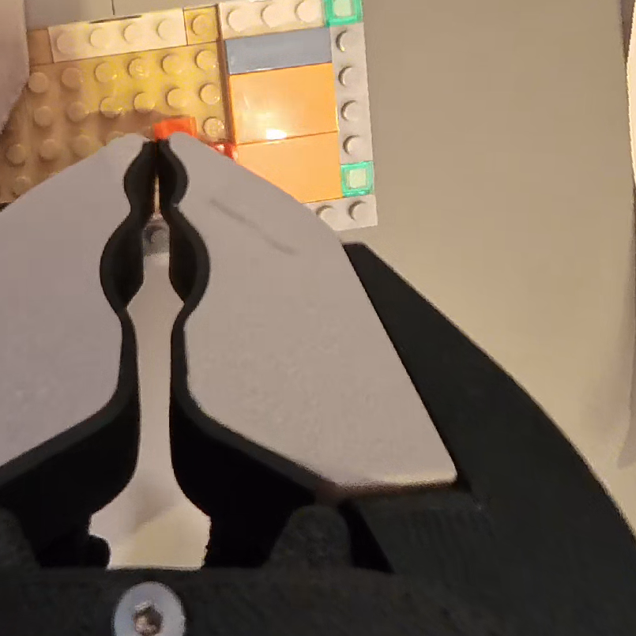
Query: How far does the camera sit from the grey table at (473, 81)?
Result: Roughly 24.0 cm.
Query: How far does the camera sit from the vehicle at (128, 81)?
Result: Roughly 13.7 cm.
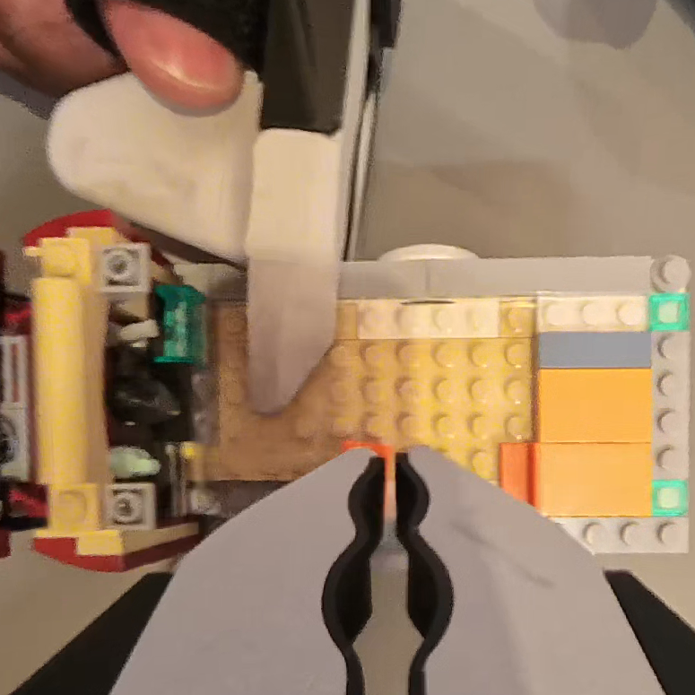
Query: How far does the camera sit from the brick truck at (430, 378)?
Result: Roughly 16.5 cm.
Query: How far does the camera sit from the spot at (233, 112)?
Result: Roughly 15.8 cm.
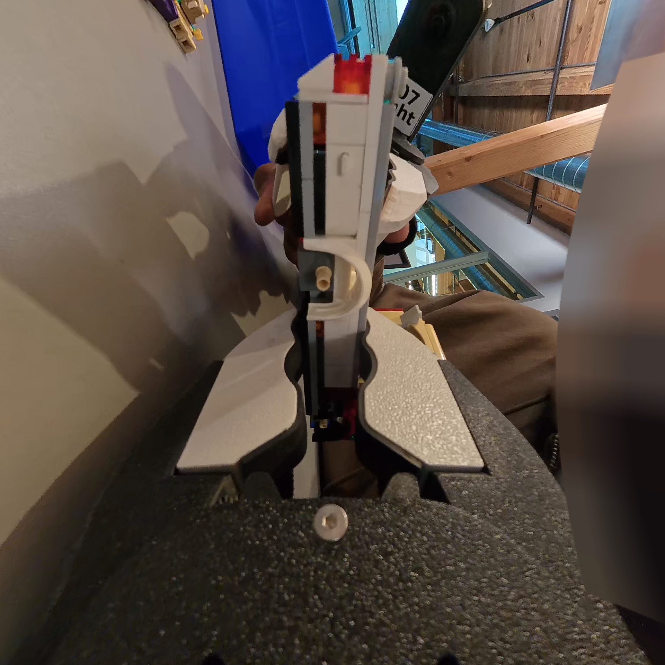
Query: How far does the camera sit from the grey table at (90, 180)?
Result: Roughly 9.4 cm.
Query: How far does the camera sit from the spot at (306, 341)?
Result: Roughly 11.8 cm.
